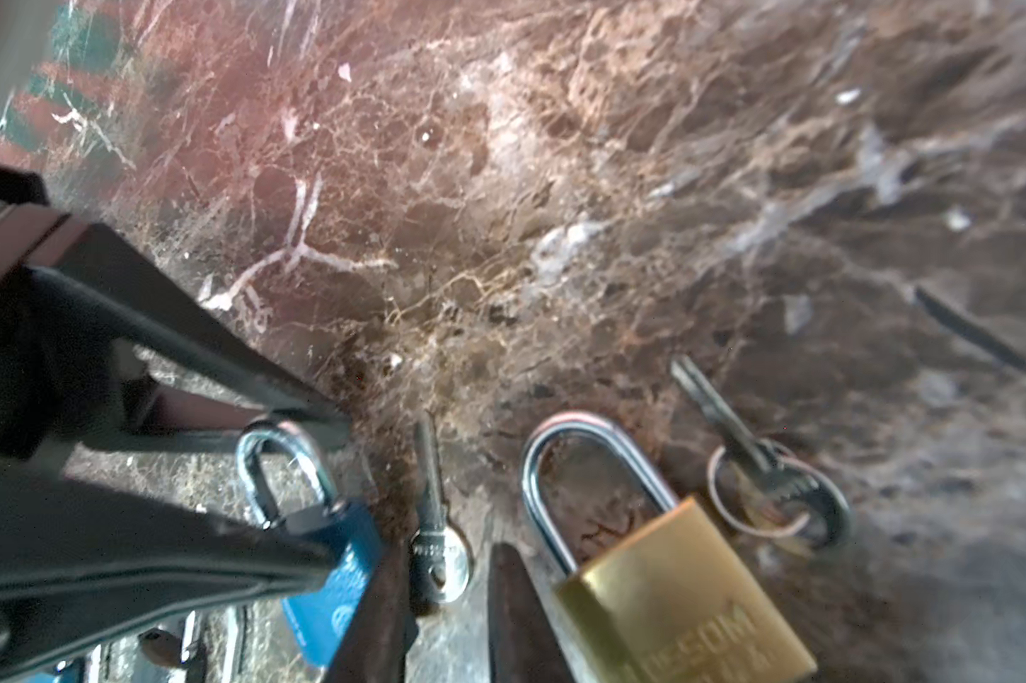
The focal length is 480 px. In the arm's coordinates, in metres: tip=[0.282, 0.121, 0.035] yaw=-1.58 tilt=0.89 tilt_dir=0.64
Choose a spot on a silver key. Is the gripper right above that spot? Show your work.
Silver key: pixel (434, 518)
Going straight down, the gripper lands at: (497, 541)
Offset right in the picture: about -0.017 m
Offset up in the picture: about 0.003 m
Picture right, in the arm's axes = (cos(yaw), sin(yaw)) = (cos(-1.58), sin(-1.58)) = (-0.009, -1.000)
Picture up, in the arm's axes = (-sin(yaw), cos(yaw)) = (1.000, -0.009)
Move = offset right * picture right + offset up * picture up = -0.017 * (-0.009, -1.000) + 0.003 * (1.000, -0.009) = (0.003, 0.017) m
New position = tip + move = (0.282, 0.121) + (0.003, 0.017) = (0.285, 0.138) m
Distance to move = sqrt(0.003^2 + 0.017^2) = 0.017 m
Lined up (within 0.02 m)? 0.017 < 0.02, so yes
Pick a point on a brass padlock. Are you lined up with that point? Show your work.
Brass padlock: pixel (673, 601)
Going straight down, the gripper lands at: (497, 541)
Offset right in the picture: about 0.040 m
Offset up in the picture: about -0.002 m
Picture right, in the arm's axes = (cos(yaw), sin(yaw)) = (cos(-1.58), sin(-1.58)) = (-0.009, -1.000)
Picture up, in the arm's axes = (-sin(yaw), cos(yaw)) = (1.000, -0.009)
Move = offset right * picture right + offset up * picture up = 0.040 * (-0.009, -1.000) + (-0.002) * (1.000, -0.009) = (-0.002, -0.040) m
New position = tip + move = (0.282, 0.121) + (-0.002, -0.040) = (0.280, 0.081) m
Distance to move = sqrt((-0.002)^2 + (-0.040)^2) = 0.040 m
Lined up (within 0.02 m)? 0.040 >= 0.02, so no
